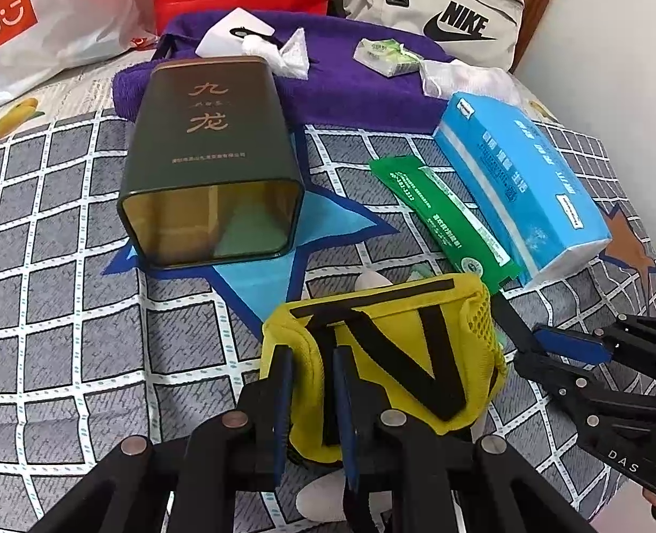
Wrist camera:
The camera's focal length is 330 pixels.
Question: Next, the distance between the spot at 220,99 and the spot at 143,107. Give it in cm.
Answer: 4.2 cm

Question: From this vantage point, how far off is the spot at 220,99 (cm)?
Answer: 14.5 cm

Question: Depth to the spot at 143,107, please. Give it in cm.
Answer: 13.7 cm

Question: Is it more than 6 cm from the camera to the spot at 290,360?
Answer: yes

